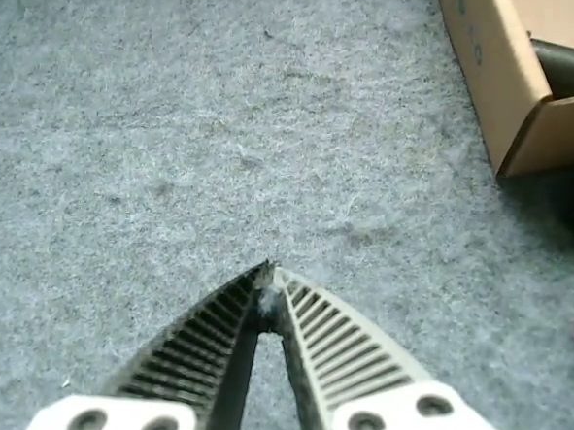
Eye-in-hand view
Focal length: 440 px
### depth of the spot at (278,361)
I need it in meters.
0.158 m

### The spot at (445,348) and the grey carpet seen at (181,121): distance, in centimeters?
14.7 cm

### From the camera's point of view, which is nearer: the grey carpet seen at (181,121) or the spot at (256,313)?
The spot at (256,313)

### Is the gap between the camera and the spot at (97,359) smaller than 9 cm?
No

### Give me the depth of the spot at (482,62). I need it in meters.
0.150 m

